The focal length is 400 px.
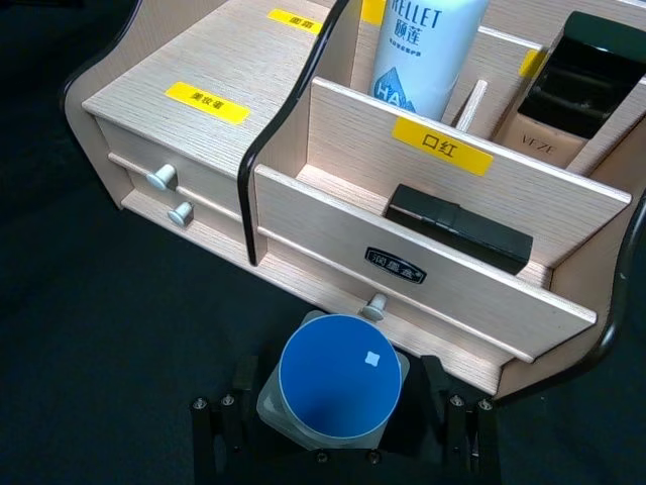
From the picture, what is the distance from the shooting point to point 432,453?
208 millimetres

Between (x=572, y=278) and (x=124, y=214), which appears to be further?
(x=124, y=214)

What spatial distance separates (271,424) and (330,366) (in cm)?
5.0

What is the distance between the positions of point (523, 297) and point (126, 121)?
21.1 cm

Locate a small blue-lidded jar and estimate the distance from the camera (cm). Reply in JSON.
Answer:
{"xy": [337, 376], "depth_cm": 17.2}

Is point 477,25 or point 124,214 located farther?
point 124,214

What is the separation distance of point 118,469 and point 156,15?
250 millimetres

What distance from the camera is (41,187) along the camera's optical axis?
282 mm

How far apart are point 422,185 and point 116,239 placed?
0.651 feet

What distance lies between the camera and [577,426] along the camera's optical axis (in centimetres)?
21.5

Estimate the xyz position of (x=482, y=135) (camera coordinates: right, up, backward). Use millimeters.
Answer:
(101, 67, -247)

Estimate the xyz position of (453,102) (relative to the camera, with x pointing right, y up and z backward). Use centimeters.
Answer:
(8.0, 8.4, -23.7)

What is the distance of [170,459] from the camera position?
0.197 metres

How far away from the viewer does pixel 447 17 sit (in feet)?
0.536

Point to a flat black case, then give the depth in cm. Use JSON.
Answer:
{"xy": [460, 227], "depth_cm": 20.9}

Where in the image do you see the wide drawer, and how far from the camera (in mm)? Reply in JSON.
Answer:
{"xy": [430, 320], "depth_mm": 221}

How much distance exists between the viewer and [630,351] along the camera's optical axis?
24.1cm

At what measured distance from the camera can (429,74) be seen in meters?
0.186

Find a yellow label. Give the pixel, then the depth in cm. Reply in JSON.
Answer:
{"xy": [443, 144], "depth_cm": 19.4}

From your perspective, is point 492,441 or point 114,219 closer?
point 492,441

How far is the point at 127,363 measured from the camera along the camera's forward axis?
220mm
